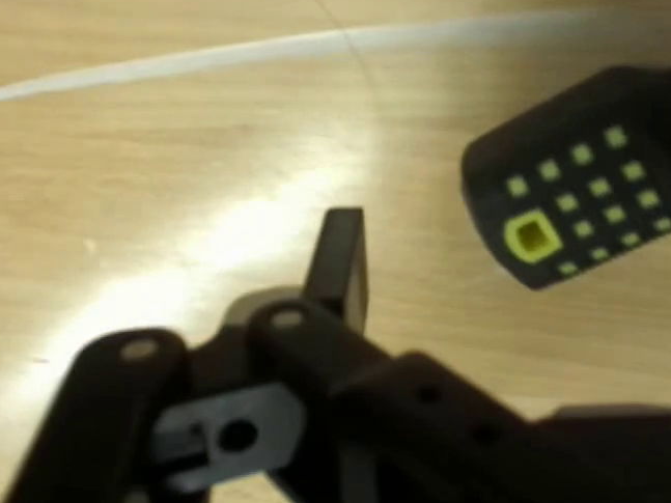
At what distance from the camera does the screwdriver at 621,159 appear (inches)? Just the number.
5.6
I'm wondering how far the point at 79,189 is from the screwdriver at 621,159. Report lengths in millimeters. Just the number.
152
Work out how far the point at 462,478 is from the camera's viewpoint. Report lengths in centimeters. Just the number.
7.9
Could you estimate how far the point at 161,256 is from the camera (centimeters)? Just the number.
23.1
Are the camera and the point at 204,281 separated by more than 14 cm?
Yes
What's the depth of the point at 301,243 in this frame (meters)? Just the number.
0.214
